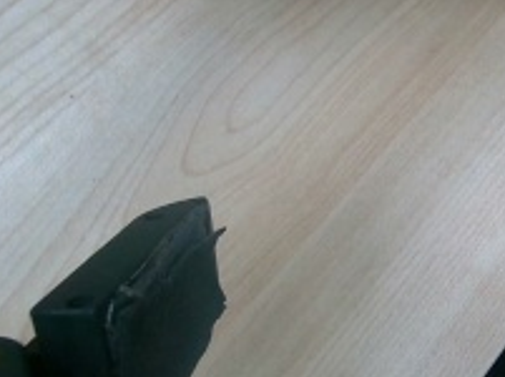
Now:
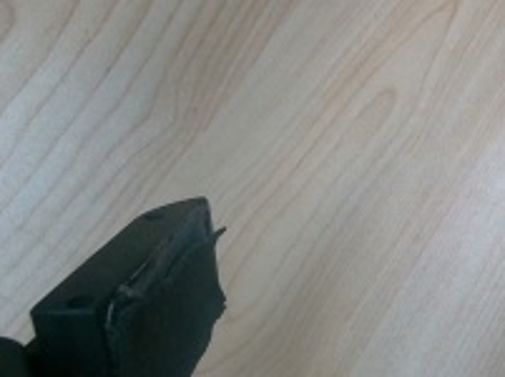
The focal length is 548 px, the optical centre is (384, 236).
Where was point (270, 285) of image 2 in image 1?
[273, 106]
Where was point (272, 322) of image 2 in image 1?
[270, 141]
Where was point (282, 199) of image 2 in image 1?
[296, 30]
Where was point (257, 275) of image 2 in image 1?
[262, 95]
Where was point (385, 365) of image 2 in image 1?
[374, 203]
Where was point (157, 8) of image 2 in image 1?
out of view
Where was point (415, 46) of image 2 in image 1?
out of view
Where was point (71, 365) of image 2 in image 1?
on the gripper
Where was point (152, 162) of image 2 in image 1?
out of view
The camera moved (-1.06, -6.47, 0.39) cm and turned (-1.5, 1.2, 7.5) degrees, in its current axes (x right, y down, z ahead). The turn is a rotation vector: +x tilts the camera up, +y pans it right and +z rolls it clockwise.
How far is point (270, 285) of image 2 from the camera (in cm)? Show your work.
In image 1: (273, 106)
Lens distortion: small
With the camera's turn undone = (273, 106) rotated by (1.5, -1.2, -7.5) degrees = (243, 107)
Disparity in y = 107 - 285 = -178 px
Pixels from centre = 107 - 236 = -129 px
Depth = (focal length · move down - pixels from centre · move ahead) / disparity = (548 · (-6.47) - (-129) · 0.39) / (-178) = (-3545.56 - (-50.31)) / (-178) = -3495.25 / (-178) = 19.6 cm
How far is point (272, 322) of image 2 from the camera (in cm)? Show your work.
In image 1: (270, 141)
Lens distortion: small
With the camera's turn undone = (270, 141) rotated by (1.5, -1.2, -7.5) degrees = (245, 142)
Disparity in y = 142 - 322 = -180 px
Pixels from centre = 142 - 236 = -94 px
Depth = (focal length · move down - pixels from centre · move ahead) / disparity = (548 · (-6.47) - (-94) · 0.39) / (-180) = (-3545.56 - (-36.66)) / (-180) = -3508.9 / (-180) = 19.5 cm
